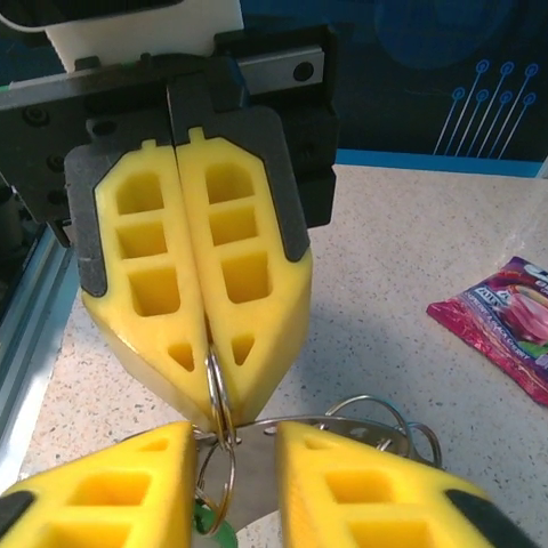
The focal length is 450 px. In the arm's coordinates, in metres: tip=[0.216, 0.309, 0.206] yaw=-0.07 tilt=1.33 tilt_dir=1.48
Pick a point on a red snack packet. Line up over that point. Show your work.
Red snack packet: at (536, 331)
Going straight down, the gripper lands at: (235, 444)
Gap right in the image ~ 0.275 m
Gap up in the image ~ 0.210 m
Image right, in the arm's axes = (cos(yaw), sin(yaw)) = (cos(-0.07), sin(-0.07)) = (0.998, -0.070)
Image up, in the arm's axes = (-sin(yaw), cos(yaw)) = (0.070, 0.998)
Move = gap right * image right + gap up * image up = 0.275 * (0.998, -0.070) + 0.210 * (0.070, 0.998) = (0.289, 0.190) m
New position = tip + move = (0.216, 0.309) + (0.289, 0.190) = (0.505, 0.499) m
Length of the move = sqrt(0.289**2 + 0.190**2) = 0.346 m
Lined up already (within 0.02 m)? 0.346 >= 0.02, so no
